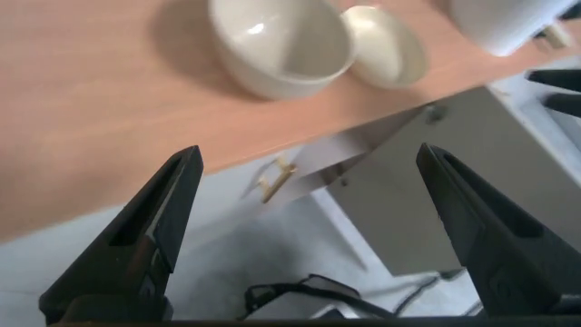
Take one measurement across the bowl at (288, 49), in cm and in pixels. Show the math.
Actual size ≈ 13.8 cm
Opposite edges: (218, 49), (353, 49)
Size in the image = 353 - 218 = 135 px
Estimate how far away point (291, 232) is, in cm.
107.2
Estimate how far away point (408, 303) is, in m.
1.11
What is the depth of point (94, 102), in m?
0.25
